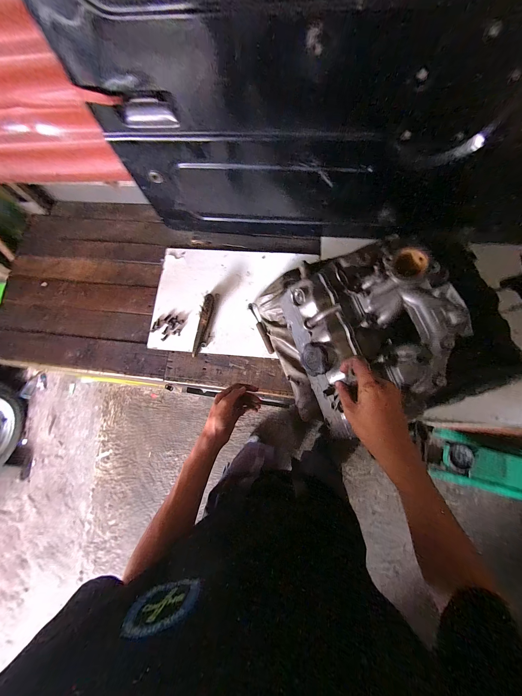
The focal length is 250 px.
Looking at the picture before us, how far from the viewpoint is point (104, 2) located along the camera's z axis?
376 millimetres

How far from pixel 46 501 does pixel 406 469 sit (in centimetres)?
195.4

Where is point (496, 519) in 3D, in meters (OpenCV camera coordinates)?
(1.067, 0.777, 1.129)

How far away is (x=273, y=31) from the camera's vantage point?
1.644 feet

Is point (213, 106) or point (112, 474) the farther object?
point (112, 474)

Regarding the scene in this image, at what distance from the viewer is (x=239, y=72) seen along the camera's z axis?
0.541m

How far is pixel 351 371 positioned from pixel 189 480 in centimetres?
32.4

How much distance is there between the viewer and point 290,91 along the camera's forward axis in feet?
1.913

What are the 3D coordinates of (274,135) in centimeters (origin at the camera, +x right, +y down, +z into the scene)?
(3.5, -55.5, 65.0)

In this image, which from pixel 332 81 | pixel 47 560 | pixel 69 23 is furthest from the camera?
pixel 47 560

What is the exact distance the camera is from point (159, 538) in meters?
0.385

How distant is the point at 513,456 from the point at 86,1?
1.842 metres

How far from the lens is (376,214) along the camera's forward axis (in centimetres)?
74.5

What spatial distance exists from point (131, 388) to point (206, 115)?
4.292ft

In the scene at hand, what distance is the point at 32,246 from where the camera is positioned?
95.0cm

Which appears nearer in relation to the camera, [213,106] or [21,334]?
[213,106]

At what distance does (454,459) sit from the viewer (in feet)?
3.543

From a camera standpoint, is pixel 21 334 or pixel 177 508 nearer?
pixel 177 508

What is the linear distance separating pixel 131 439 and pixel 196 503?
44.59 inches

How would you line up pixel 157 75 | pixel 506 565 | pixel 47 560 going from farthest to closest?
1. pixel 47 560
2. pixel 506 565
3. pixel 157 75

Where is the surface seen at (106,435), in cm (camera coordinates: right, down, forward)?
(-86.0, 48.3, 138.5)

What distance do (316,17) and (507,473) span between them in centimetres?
167.2

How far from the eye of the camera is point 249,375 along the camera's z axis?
2.493ft
